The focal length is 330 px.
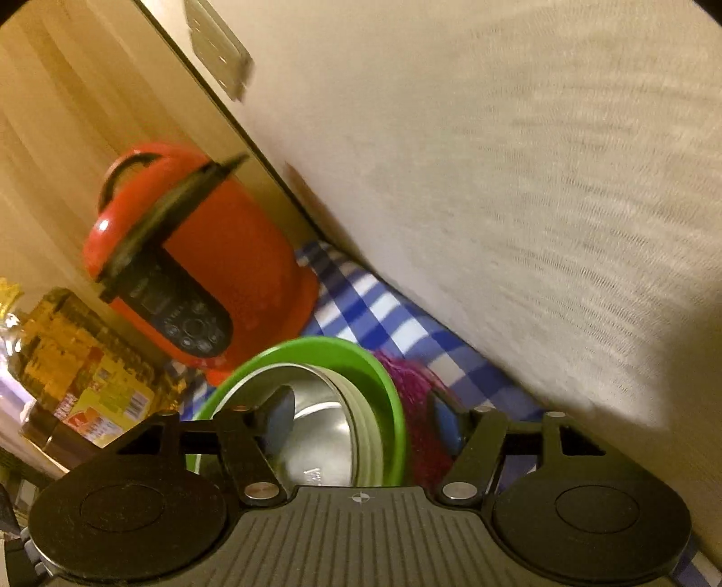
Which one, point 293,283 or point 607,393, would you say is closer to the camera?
point 607,393

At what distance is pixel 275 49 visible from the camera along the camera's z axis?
5.44 inches

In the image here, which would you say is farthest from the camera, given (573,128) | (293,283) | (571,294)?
(293,283)

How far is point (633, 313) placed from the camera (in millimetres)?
73

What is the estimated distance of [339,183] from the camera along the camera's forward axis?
0.822ft

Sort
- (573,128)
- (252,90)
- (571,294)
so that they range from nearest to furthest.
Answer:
(573,128), (571,294), (252,90)

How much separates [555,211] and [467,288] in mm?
104

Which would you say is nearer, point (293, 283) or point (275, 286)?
point (275, 286)

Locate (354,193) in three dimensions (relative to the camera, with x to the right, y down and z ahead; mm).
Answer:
(-4, -87, 237)

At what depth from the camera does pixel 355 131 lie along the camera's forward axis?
15.1 cm

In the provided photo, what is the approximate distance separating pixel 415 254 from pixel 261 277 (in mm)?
179

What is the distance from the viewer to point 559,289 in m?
0.103

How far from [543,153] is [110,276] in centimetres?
36.1

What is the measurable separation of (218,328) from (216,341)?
0.050 feet

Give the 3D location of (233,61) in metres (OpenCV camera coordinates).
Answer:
(-0.095, -0.191, 0.192)

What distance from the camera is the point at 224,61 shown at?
208 mm

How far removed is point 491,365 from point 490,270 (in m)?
0.108

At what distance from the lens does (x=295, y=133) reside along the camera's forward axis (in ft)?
0.796

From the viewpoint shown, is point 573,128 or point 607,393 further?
point 607,393

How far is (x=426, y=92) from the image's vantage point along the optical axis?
86 millimetres

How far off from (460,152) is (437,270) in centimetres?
11.1

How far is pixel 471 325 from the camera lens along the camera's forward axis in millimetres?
219

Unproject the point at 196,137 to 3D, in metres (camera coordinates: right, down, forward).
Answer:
(-0.244, -0.265, 0.418)
